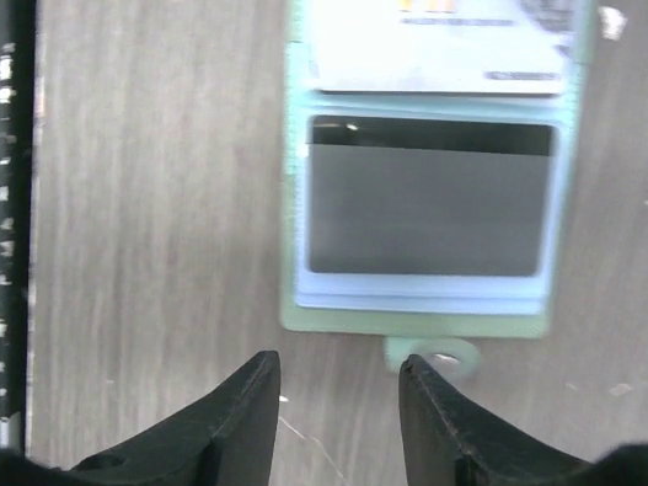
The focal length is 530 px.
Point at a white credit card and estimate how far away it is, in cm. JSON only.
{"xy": [394, 46], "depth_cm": 17.9}
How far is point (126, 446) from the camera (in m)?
0.084
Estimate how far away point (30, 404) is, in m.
0.207
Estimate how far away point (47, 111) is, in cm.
18.0
